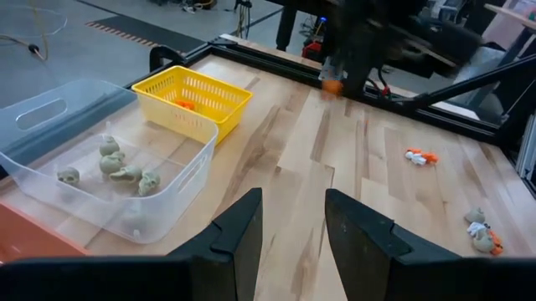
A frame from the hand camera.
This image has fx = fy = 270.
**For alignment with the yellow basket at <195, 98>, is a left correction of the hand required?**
Yes

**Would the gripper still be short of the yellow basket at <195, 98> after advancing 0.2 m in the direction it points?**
Yes

